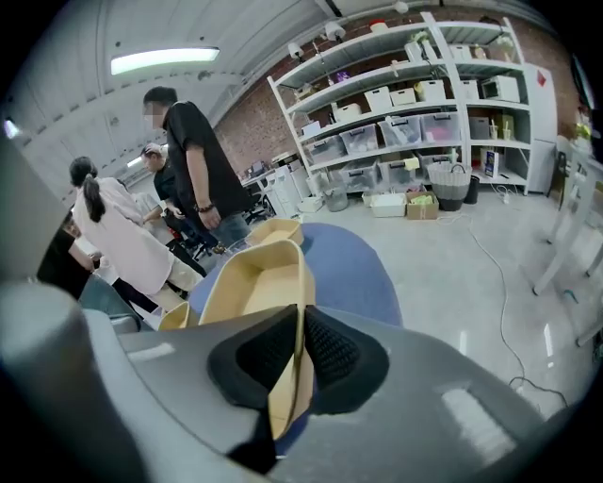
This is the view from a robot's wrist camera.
How far off is point 228,124 from whoever took this picture? No need to be exact.

about 2.6 m

Distance, point 346,119 to point 348,212? No need to be exact.

about 1.1 m

need distance point 228,124 to point 316,157
No need to be exact.

about 2.6 m

Distance of point 375,179 relative to point 250,213? No need to be exact.

about 2.2 m

Please tell me the depth of point 375,179 as seen from the camera. No need to be exact.

about 1.5 m

Depth comparison between point 250,213 and point 346,119: which is farther?

point 250,213

